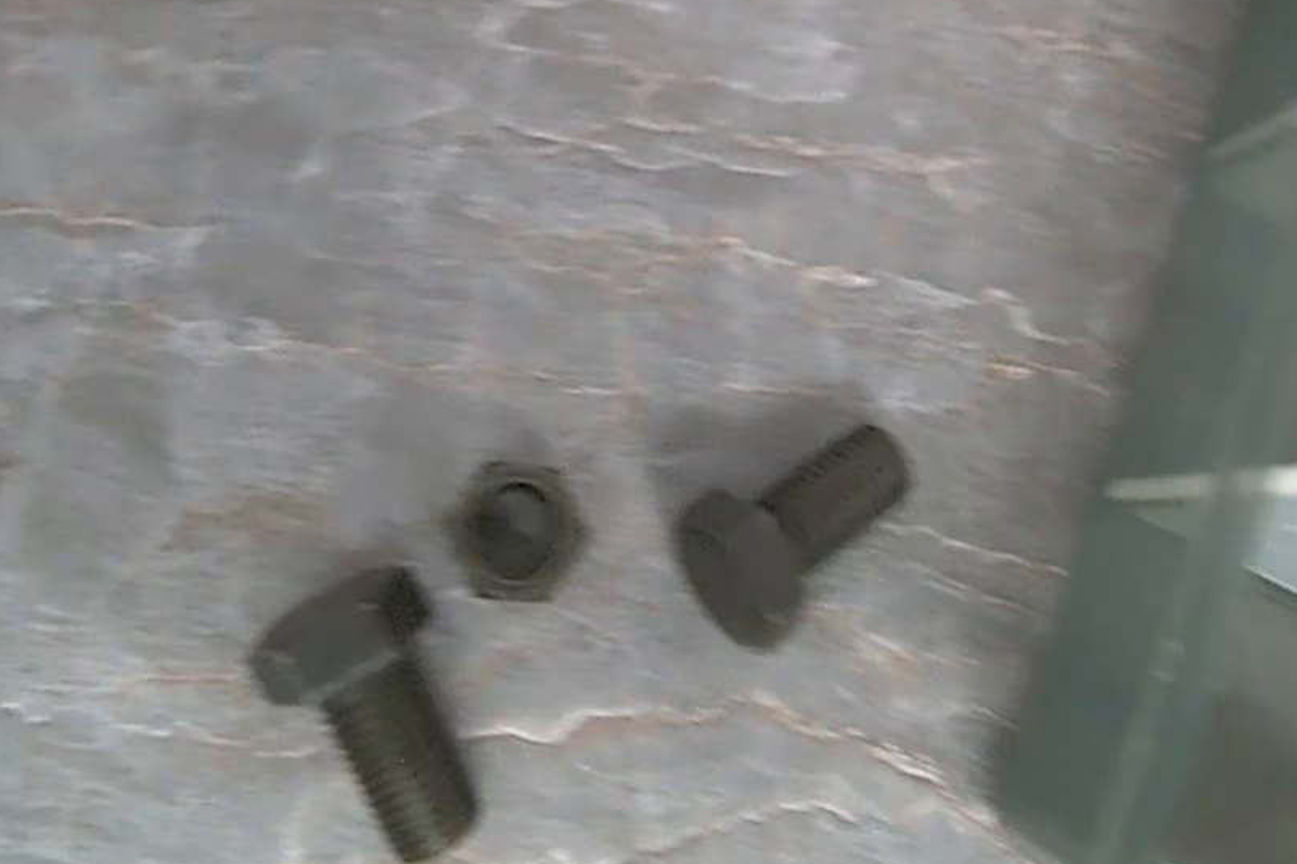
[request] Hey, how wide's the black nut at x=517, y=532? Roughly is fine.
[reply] 2cm.
